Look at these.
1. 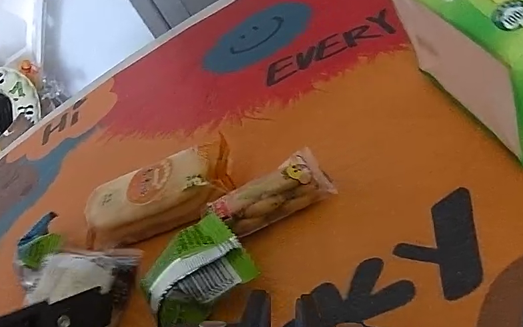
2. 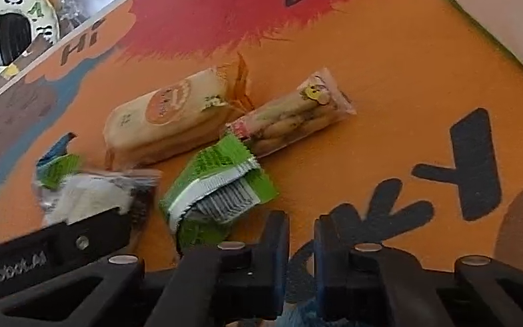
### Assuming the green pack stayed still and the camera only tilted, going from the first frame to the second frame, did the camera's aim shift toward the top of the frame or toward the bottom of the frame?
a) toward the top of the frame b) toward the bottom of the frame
b) toward the bottom of the frame

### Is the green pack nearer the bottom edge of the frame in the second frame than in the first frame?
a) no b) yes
a) no

